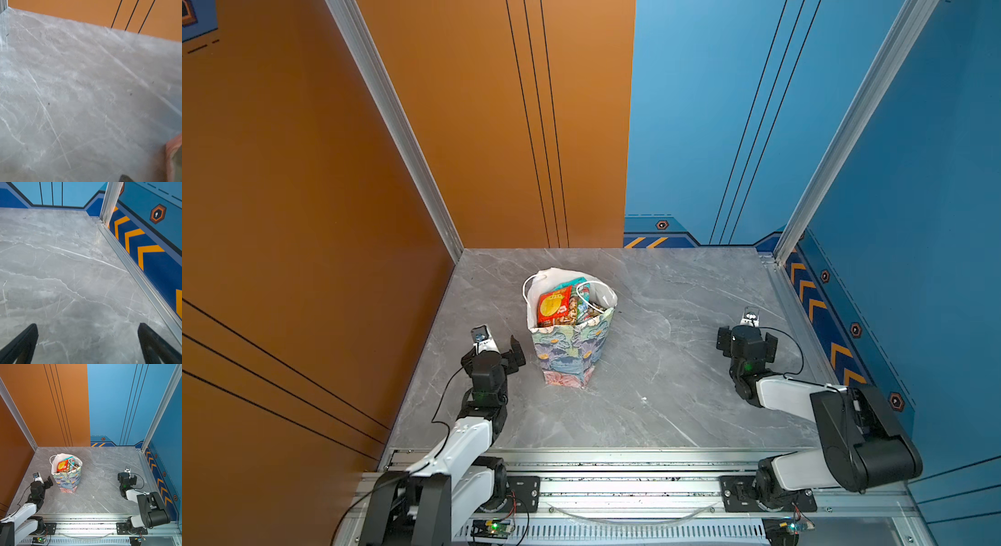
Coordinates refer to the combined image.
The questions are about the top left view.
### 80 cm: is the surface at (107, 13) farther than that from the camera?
No

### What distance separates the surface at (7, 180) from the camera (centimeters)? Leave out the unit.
17.7

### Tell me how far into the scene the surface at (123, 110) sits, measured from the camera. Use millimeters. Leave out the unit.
311

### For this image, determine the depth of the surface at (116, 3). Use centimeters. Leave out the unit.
48.1

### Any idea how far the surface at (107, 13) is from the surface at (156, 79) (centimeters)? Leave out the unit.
22.0

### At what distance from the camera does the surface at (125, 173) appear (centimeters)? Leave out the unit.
23.5

